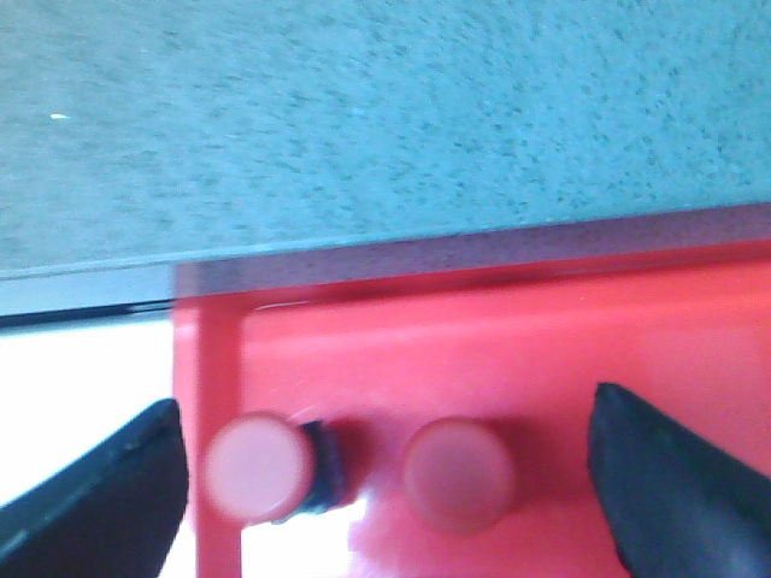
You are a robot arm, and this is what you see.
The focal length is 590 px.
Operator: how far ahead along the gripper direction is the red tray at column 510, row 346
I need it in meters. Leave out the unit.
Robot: 0.151
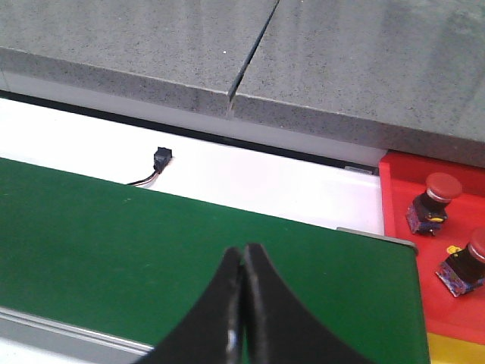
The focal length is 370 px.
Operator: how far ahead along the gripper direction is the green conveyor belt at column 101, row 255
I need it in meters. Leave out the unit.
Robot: 0.185
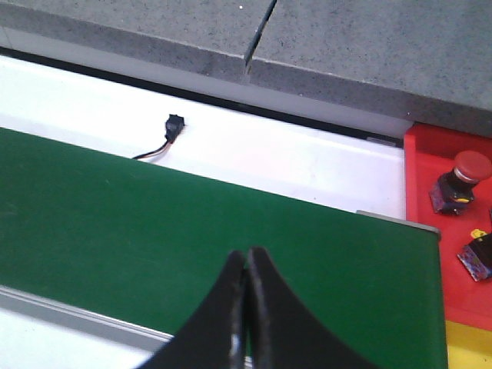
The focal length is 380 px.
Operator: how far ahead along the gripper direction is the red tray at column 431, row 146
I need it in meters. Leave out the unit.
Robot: 0.376
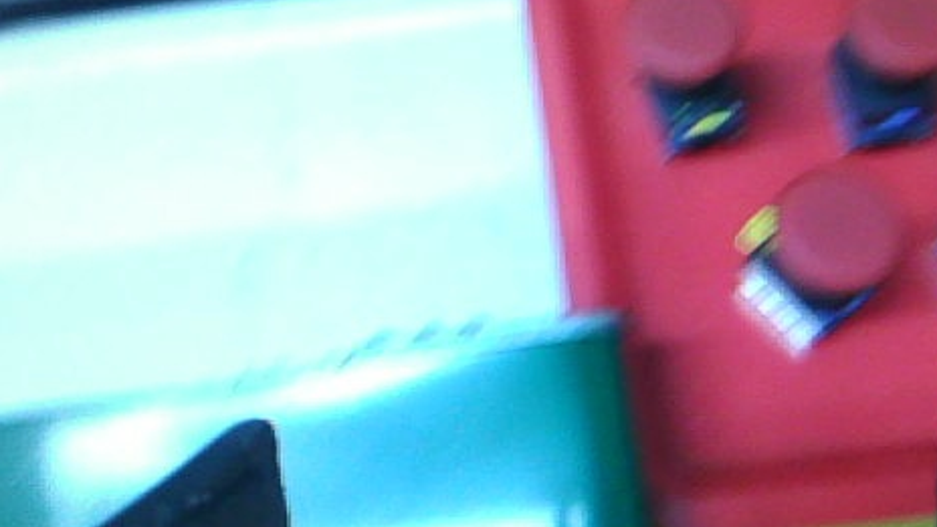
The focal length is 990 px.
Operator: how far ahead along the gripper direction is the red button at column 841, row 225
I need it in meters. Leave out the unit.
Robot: 0.167
